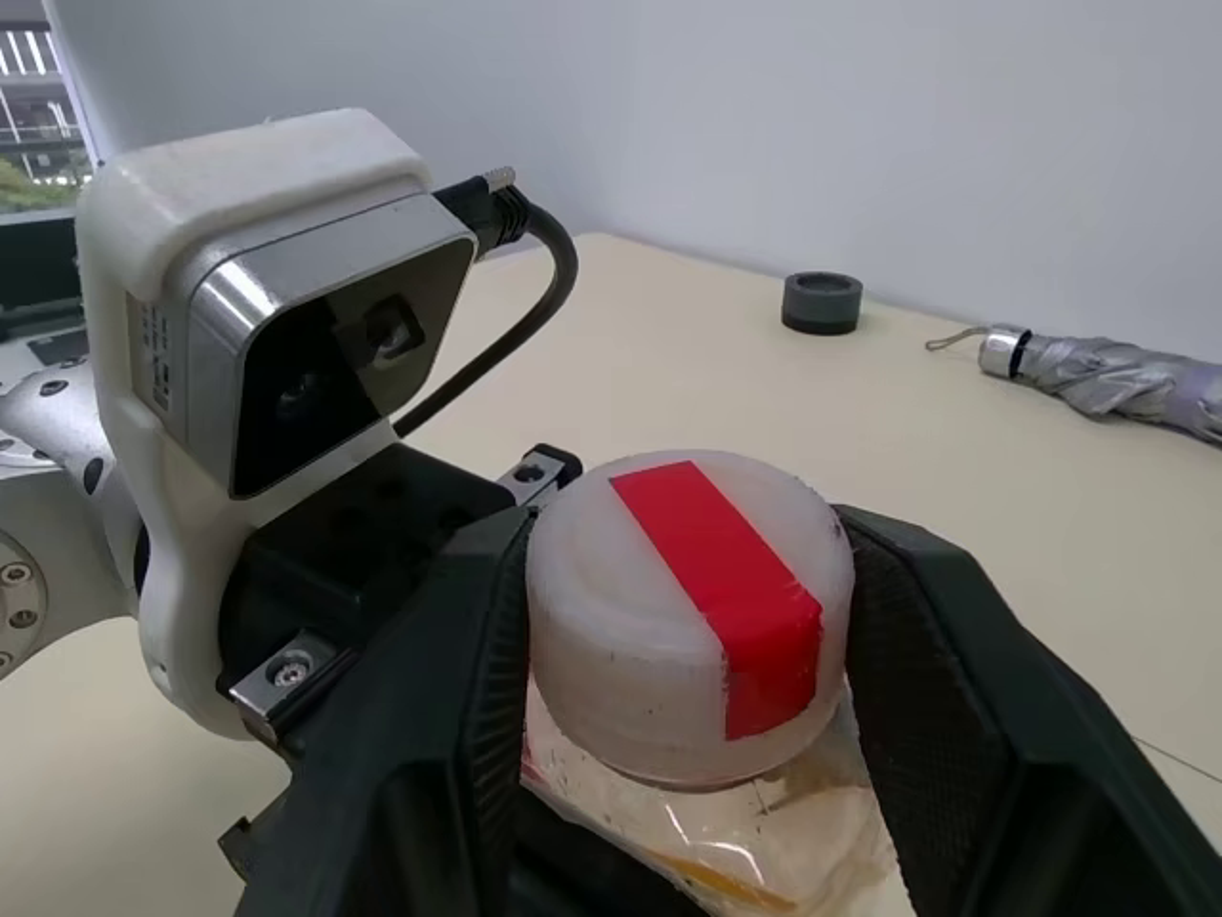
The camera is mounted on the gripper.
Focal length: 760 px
What's the length of the vector from the small white-and-red cap located at column 690, row 574 to the red label strip located at column 760, row 612? A rough figure will do. Say it as you would aloud.
one centimetre
How wide do my fingers need to spread to hold the small white-and-red cap? A rough figure will do. Say it as you would aloud.
three centimetres
The red label strip — depth? A rough figure will do. Say it as you would aloud.
eight centimetres
